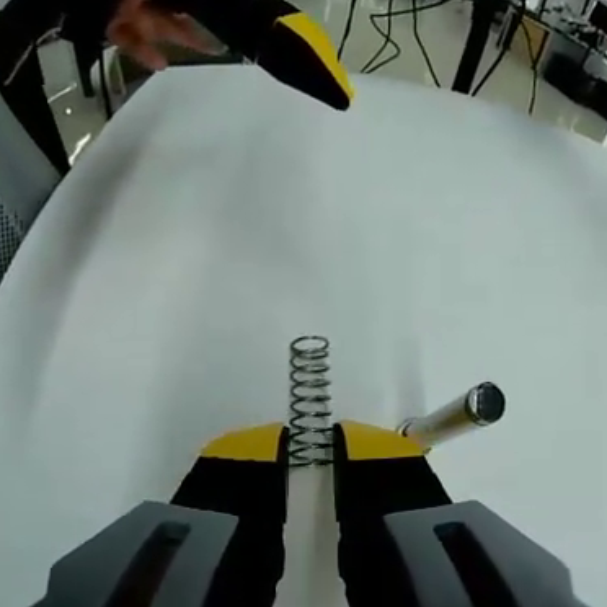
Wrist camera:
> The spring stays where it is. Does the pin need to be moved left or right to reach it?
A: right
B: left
B
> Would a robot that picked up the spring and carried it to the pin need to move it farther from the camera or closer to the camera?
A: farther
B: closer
B
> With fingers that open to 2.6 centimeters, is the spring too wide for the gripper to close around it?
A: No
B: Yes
A
